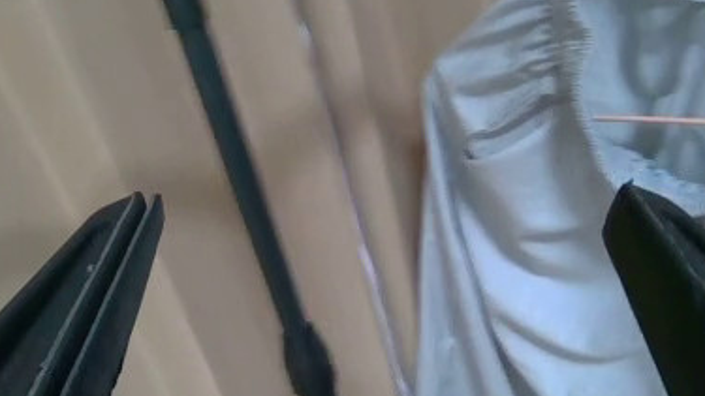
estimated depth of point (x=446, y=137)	542 mm.
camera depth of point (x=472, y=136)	518 mm.
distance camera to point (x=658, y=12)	432 mm.
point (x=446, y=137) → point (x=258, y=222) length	225 mm.
